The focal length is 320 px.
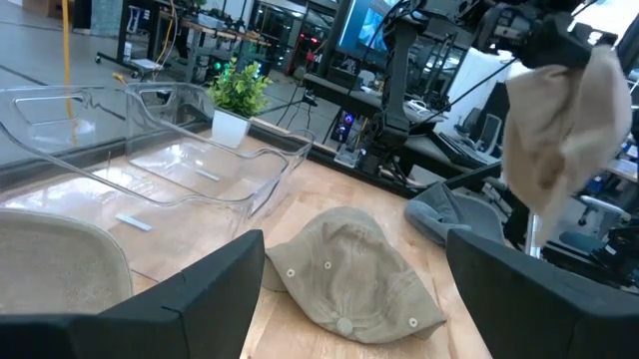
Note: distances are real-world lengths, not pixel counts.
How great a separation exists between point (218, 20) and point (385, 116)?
4.28 metres

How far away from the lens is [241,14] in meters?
4.25

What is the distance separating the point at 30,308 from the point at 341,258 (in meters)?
0.24

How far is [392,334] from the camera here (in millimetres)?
308

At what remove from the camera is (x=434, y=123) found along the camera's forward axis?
1352mm

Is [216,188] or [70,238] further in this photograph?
[216,188]

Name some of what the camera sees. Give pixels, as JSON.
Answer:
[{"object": "hat", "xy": [564, 120]}]

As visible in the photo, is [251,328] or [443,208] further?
[443,208]

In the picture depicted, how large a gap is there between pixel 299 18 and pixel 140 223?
4381 mm

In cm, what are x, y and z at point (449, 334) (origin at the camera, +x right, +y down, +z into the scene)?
(14.4, 17.1, 36.1)

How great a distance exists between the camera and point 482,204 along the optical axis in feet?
2.28

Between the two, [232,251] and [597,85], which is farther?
[597,85]

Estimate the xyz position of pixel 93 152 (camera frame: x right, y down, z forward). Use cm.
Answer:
(-30.2, -4.1, 42.3)

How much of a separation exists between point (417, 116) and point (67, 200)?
1133 mm

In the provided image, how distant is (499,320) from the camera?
0.08 meters

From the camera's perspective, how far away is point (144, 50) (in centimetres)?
428.6

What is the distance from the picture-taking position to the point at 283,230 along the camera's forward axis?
0.44 m

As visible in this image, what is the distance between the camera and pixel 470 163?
1.01 meters
